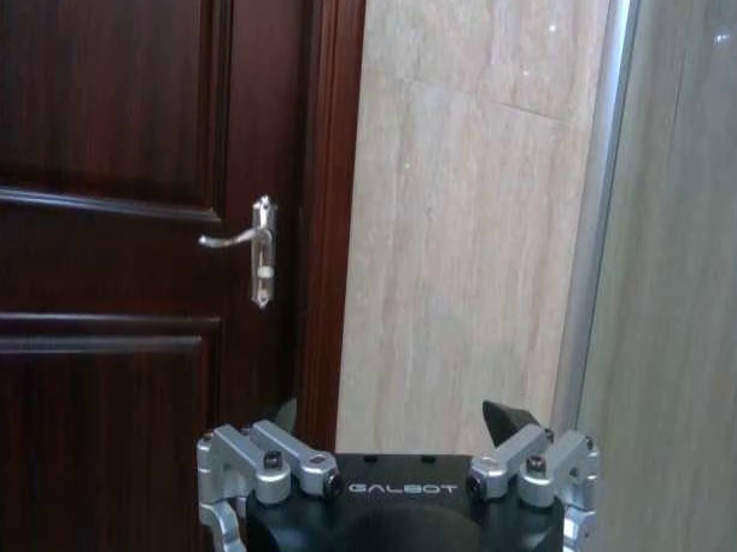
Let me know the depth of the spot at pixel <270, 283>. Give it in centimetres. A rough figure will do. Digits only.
76
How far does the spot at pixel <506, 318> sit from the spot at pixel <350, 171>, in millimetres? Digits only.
420
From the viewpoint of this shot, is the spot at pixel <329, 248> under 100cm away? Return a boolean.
true
